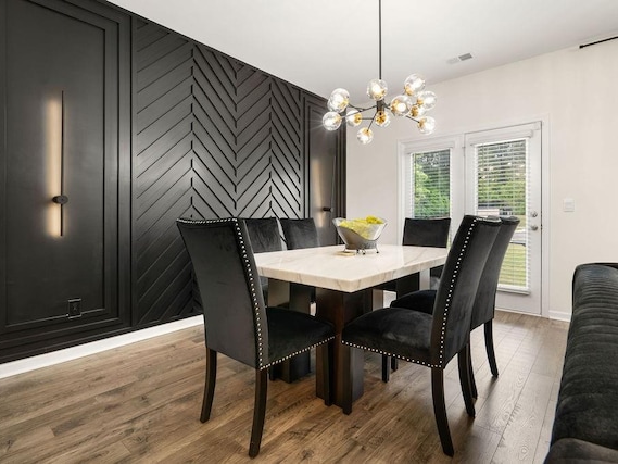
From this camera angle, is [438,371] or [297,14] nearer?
[438,371]

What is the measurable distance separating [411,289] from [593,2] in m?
2.68

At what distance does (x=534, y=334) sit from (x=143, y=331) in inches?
134

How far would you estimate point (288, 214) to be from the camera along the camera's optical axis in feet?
14.4

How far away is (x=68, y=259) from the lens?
254 cm

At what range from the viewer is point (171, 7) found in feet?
9.08

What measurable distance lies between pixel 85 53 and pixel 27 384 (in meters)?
2.36

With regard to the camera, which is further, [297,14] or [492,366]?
[297,14]

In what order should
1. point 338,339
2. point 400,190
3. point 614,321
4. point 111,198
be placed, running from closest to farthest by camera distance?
point 614,321 → point 338,339 → point 111,198 → point 400,190

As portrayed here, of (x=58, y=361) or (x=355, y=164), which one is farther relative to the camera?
(x=355, y=164)

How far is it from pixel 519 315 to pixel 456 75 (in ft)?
9.23

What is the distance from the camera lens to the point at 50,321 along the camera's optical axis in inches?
96.1

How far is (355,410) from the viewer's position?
178 cm

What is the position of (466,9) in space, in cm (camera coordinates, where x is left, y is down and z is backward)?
(-127, -180, -278)

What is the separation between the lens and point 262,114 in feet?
13.2

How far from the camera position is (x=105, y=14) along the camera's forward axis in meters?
2.71

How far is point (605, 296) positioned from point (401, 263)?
0.82 m

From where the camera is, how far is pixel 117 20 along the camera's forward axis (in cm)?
278

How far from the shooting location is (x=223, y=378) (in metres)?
2.16

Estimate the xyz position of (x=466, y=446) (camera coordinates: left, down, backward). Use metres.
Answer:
(-0.69, 0.93, -1.51)

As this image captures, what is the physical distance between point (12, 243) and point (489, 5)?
155 inches

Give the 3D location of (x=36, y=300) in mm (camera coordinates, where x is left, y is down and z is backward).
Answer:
(1912, 480, -2381)

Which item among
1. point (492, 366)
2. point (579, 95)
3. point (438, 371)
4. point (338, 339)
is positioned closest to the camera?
point (438, 371)
